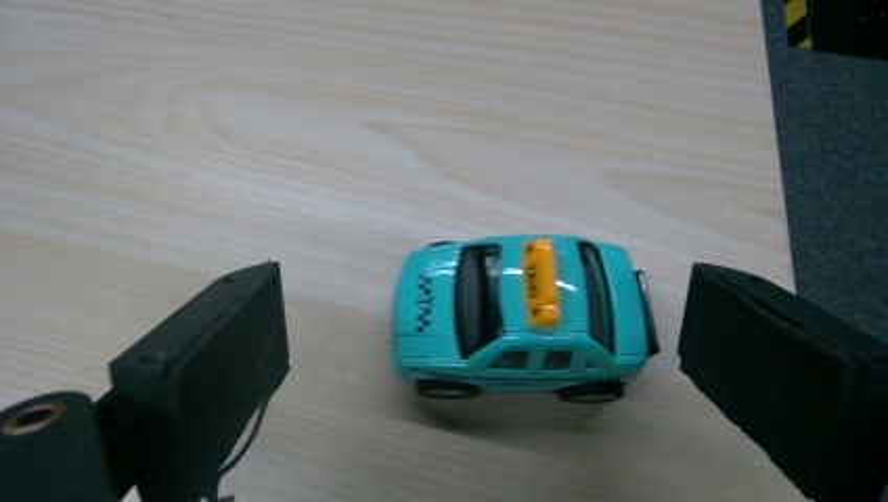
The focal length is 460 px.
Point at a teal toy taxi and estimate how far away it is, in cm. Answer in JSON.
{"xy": [524, 314], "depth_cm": 10.3}
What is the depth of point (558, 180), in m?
0.155
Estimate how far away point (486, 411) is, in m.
0.122
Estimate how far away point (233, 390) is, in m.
0.072
